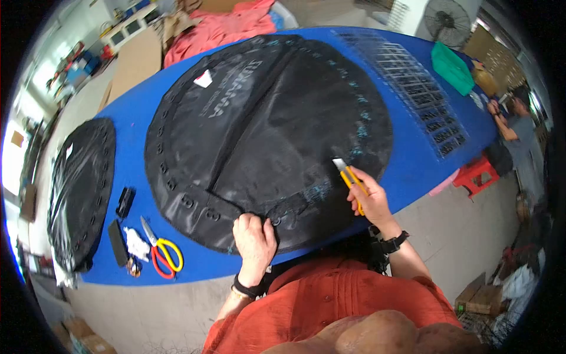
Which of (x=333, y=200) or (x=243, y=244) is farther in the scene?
(x=333, y=200)

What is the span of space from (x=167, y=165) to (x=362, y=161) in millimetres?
594

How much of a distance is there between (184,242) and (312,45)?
2.950 feet

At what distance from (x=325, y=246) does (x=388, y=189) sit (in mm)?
244

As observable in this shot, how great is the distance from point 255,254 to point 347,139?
402mm

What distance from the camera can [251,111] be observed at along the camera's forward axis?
0.550m

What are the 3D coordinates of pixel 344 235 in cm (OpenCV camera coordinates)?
(16.3, 16.2, 43.0)

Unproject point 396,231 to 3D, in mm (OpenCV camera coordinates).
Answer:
(275, 140, 350)

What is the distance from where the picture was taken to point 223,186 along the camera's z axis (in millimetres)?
463

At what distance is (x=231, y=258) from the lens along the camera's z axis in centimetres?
40.8

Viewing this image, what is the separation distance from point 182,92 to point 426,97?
3.306ft

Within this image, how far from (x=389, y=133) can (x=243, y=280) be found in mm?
590

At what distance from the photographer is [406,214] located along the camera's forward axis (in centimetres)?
113.3

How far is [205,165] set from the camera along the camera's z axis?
0.480 metres

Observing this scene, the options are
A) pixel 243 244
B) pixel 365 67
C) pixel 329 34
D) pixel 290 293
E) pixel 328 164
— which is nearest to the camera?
pixel 290 293

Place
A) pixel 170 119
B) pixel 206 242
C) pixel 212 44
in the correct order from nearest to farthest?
pixel 206 242 < pixel 170 119 < pixel 212 44

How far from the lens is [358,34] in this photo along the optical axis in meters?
0.723

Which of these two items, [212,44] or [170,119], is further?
[212,44]

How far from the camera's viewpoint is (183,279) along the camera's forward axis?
15.11 inches

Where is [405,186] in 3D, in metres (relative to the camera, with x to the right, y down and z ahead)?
(0.376, 0.041, 0.454)

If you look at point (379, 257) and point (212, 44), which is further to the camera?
point (212, 44)

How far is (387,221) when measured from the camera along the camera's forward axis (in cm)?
36.0

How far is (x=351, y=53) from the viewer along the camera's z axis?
646mm
